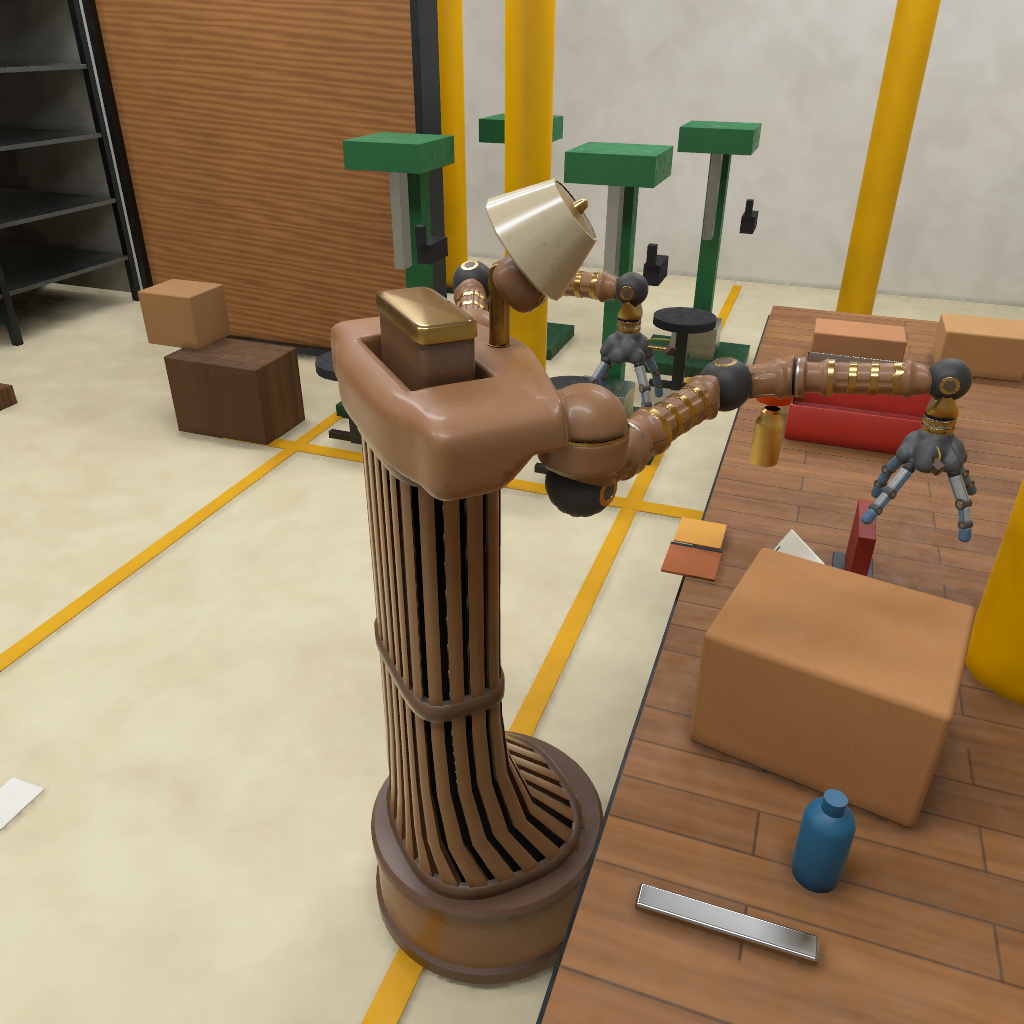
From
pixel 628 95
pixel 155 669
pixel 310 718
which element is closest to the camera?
pixel 310 718

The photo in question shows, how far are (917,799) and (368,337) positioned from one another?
50.70 inches

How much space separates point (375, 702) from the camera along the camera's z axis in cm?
292.1

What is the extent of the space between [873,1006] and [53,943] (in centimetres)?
196.3

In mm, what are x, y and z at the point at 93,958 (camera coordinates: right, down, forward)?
(-1047, 1118, 2114)

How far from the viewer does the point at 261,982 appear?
6.768 ft

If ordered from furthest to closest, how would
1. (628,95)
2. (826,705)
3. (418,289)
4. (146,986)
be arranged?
(628,95)
(146,986)
(418,289)
(826,705)

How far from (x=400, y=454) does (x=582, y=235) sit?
18.66 inches

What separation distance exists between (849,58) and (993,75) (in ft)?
3.524

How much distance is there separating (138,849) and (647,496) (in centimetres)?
272.5

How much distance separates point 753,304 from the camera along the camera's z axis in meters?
7.189

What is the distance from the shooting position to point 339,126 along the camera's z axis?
5.147 meters

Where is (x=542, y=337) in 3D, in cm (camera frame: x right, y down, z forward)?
(18.3, -105.0, 508.0)

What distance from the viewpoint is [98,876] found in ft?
7.603

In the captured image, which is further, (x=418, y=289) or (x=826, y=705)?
(x=418, y=289)

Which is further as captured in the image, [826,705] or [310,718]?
[310,718]

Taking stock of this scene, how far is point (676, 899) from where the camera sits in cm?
135.1

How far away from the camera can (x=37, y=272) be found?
6490 mm

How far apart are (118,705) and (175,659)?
0.881 ft

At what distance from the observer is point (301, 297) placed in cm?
581.0

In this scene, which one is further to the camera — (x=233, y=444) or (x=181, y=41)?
(x=181, y=41)

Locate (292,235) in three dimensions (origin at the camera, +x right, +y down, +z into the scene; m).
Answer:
(-1.458, -1.836, 5.608)

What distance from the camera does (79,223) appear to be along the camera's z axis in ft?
23.185
